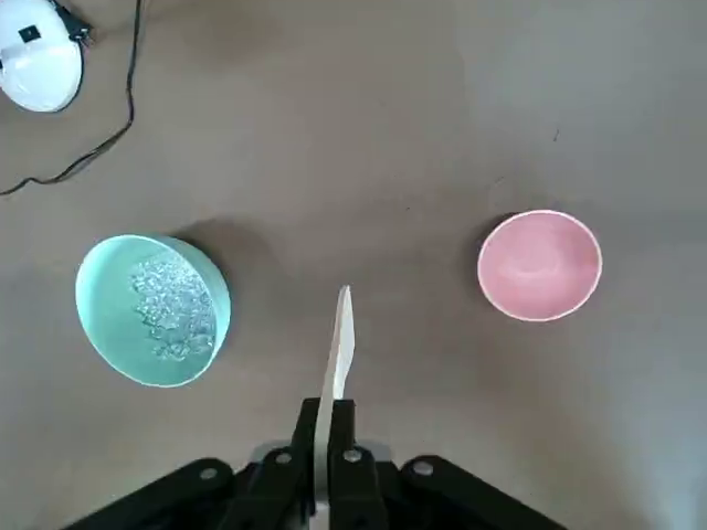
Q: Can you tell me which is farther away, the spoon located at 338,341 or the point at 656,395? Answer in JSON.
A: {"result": "point at 656,395"}
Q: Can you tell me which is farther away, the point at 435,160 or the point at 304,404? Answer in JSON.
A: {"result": "point at 435,160"}
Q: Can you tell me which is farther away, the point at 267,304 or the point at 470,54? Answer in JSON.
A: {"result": "point at 267,304"}
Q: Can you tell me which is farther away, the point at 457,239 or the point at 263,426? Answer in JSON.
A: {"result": "point at 263,426"}
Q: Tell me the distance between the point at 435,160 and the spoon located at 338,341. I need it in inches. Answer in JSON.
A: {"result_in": 13.4}
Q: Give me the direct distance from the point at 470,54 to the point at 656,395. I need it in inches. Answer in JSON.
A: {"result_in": 17.7}
